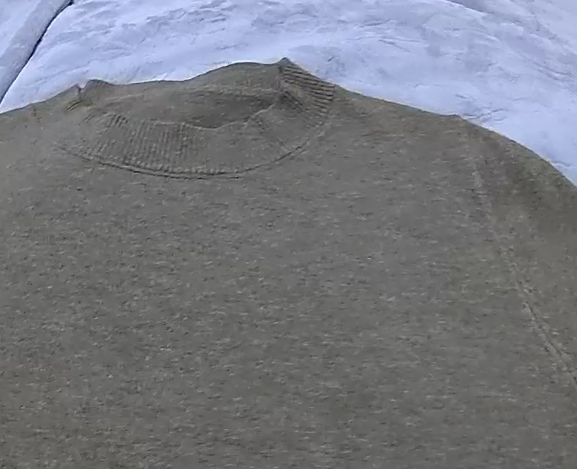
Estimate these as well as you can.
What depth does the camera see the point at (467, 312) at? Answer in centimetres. Roughly 19.7 centimetres.
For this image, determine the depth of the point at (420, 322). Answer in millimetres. It's 190 millimetres away.
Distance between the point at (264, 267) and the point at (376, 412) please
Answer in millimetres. Close to 73 millimetres.
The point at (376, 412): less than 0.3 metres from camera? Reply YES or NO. YES
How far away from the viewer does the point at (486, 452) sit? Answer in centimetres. It's roughly 15.9 centimetres from the lens.
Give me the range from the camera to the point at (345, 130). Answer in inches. 10.2 inches from the camera.
